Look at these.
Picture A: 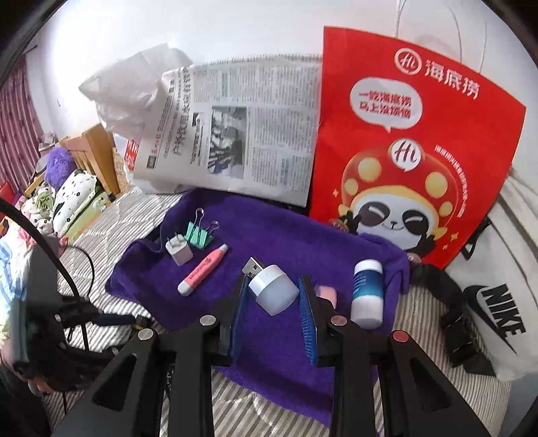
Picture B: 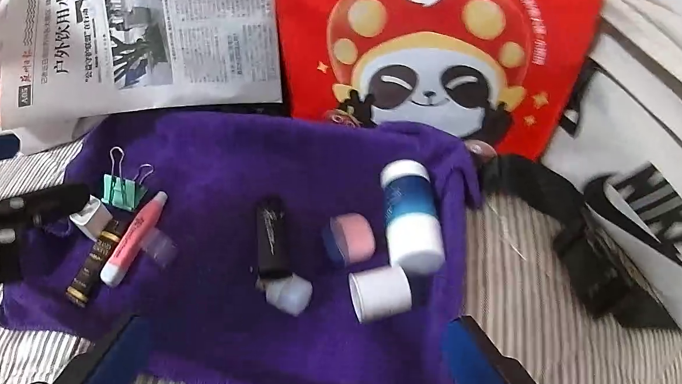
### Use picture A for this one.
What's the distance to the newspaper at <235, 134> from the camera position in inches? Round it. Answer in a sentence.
From where the picture was taken, the newspaper at <235, 134> is about 10 inches away.

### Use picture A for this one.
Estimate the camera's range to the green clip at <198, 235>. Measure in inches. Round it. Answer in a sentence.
The camera is separated from the green clip at <198, 235> by 11 inches.

